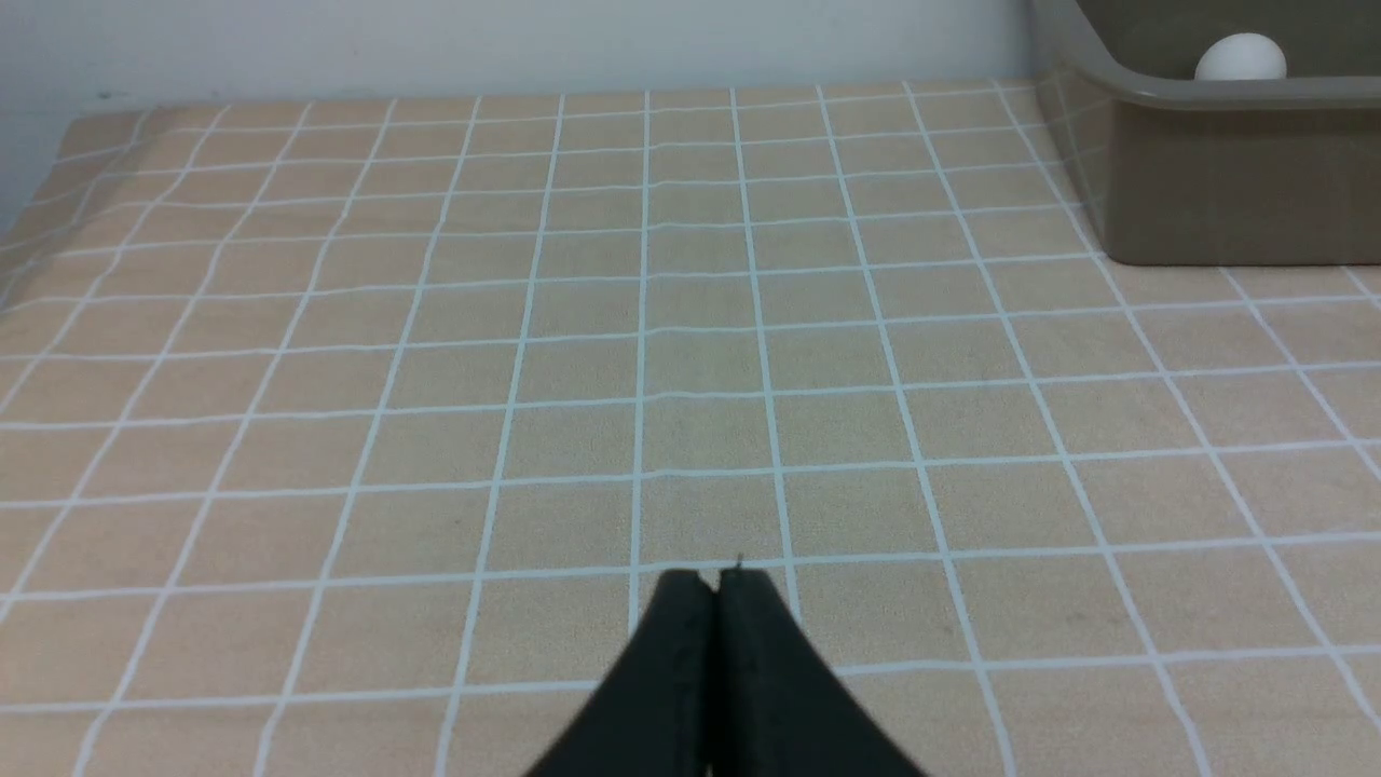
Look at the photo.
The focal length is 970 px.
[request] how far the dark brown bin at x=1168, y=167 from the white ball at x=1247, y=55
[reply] 0.164 m
